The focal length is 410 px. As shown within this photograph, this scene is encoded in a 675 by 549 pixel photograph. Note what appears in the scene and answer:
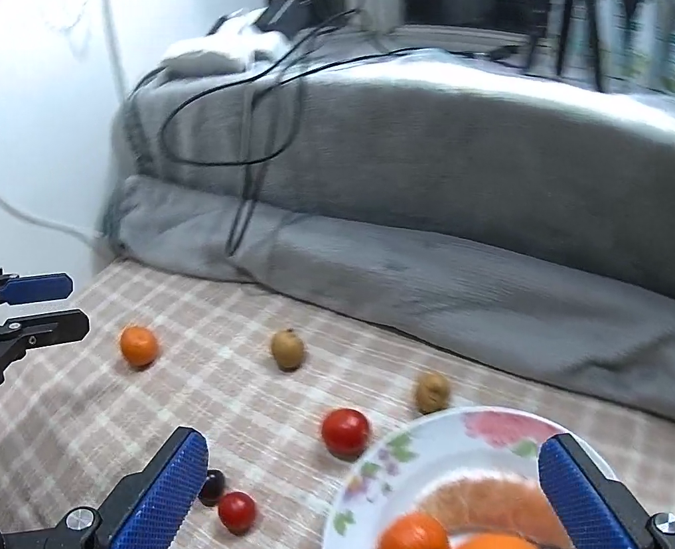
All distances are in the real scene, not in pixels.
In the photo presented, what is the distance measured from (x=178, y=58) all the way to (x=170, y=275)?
10.31 inches

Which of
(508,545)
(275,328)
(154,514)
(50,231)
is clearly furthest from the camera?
(50,231)

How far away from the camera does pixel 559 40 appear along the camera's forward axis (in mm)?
338

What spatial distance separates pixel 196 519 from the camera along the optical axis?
0.222 meters

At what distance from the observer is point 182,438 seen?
0.098 m

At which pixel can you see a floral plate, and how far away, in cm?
[500,431], 22.6 cm

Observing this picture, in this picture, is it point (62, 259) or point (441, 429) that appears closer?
point (441, 429)

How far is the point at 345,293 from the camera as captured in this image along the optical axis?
35.3 cm

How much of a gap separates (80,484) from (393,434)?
9.62 inches

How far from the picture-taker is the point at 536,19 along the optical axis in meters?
0.312

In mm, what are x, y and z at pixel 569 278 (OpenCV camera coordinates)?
(173, -1, 272)

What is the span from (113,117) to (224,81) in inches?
8.04

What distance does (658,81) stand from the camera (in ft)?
1.390

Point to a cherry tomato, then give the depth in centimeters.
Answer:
[237,511], 21.1 centimeters

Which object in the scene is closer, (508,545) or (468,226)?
(508,545)

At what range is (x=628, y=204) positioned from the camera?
23.0 cm

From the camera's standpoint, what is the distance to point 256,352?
13.48 inches

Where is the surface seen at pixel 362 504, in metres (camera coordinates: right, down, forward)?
(0.012, 0.127, 0.202)

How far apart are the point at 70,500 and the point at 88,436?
0.060 metres
